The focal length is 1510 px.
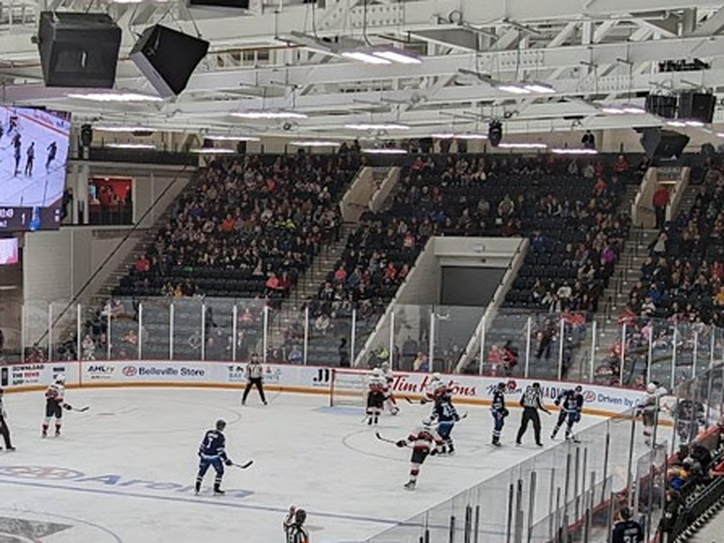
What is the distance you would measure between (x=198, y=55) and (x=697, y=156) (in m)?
34.3

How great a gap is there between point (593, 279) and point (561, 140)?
11.2m

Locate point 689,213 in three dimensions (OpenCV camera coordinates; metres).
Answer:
(8.33, -1.45, 40.90)

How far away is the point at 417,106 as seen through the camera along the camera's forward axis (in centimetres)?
2774

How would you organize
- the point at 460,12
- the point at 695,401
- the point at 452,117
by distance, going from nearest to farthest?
the point at 460,12, the point at 695,401, the point at 452,117

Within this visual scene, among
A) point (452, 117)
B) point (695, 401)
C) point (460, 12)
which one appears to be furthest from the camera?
point (452, 117)

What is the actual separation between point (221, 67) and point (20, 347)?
12.7 meters

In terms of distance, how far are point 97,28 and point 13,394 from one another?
19.0 metres

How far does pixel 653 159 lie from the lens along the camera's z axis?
97.3 feet

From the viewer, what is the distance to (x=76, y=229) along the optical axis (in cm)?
4174

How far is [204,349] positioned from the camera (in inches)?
1323

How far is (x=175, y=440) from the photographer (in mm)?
25388

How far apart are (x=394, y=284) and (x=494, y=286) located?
394cm

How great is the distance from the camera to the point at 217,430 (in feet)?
66.8

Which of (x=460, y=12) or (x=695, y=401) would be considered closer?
(x=460, y=12)

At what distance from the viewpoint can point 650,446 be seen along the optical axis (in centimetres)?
1892

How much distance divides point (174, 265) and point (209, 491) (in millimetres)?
21726

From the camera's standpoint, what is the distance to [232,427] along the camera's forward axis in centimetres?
2736

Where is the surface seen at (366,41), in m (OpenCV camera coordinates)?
(0.02, -2.12, 14.31)

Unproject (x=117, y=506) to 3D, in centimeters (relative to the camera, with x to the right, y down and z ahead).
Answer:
(-316, 304, 1920)

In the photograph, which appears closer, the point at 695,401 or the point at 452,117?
the point at 695,401

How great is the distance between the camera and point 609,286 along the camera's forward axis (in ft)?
128
